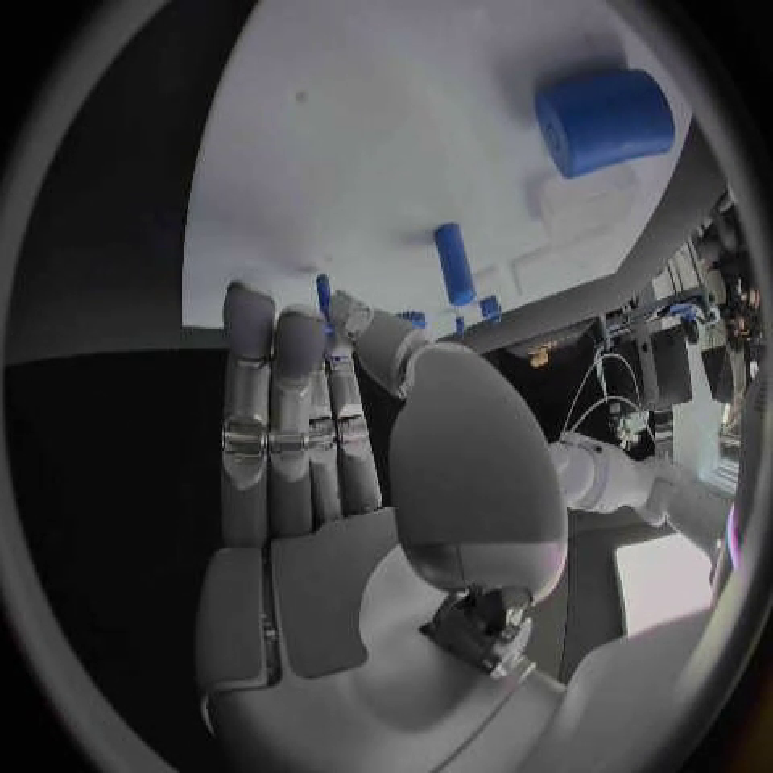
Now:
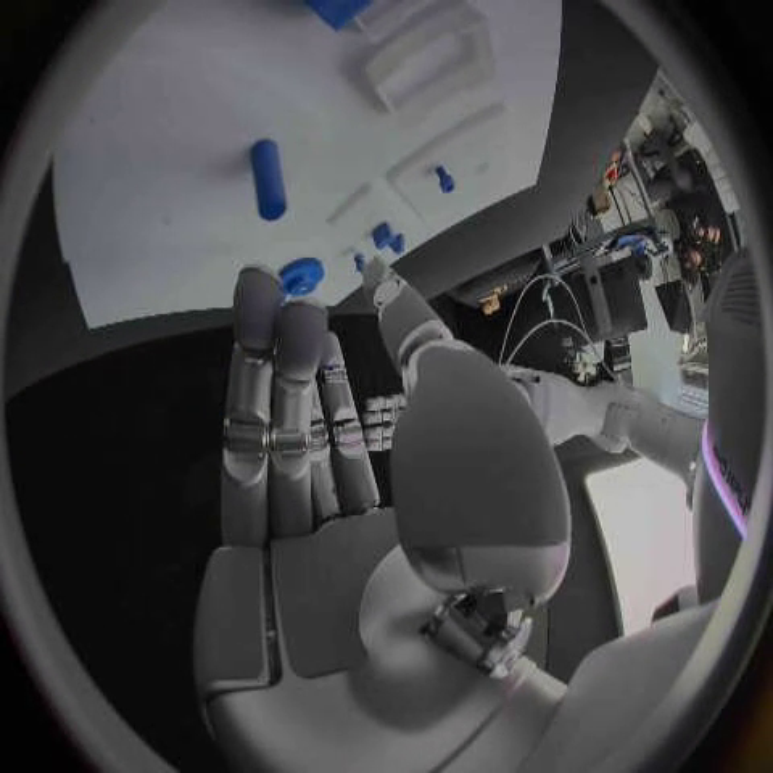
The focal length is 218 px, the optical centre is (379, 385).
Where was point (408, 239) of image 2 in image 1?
[502, 307]
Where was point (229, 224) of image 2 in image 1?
[375, 272]
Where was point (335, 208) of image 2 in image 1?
hidden
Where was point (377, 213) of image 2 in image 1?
[491, 287]
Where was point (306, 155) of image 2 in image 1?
[468, 233]
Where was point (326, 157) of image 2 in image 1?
[480, 238]
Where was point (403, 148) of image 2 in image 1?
[535, 243]
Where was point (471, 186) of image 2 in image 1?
[568, 272]
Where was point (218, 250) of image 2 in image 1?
[351, 291]
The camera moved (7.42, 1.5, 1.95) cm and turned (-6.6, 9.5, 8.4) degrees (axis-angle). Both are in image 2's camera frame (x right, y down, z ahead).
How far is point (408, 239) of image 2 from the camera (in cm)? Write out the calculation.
Match in image 1: (502, 307)
Lens distortion: too large to triangulate
Depth ~ 27.5 cm
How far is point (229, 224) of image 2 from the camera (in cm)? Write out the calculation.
Match in image 1: (375, 272)
Lens distortion: too large to triangulate
Depth ~ 12.4 cm
